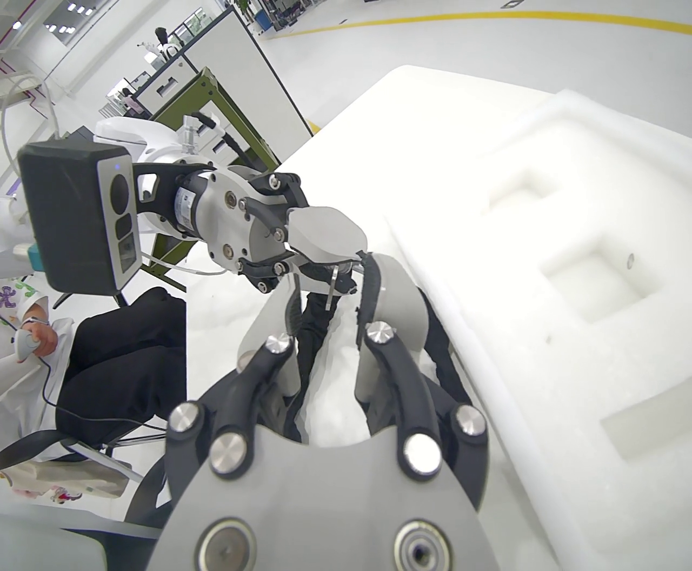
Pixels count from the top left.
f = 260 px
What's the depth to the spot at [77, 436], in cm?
54.5 cm
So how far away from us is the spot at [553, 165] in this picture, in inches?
8.0 in
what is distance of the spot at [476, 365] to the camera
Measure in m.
0.166 m
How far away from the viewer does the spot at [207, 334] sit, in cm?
38.0 cm
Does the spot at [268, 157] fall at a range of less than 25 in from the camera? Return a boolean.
False
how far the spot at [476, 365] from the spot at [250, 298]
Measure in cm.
30.1 cm
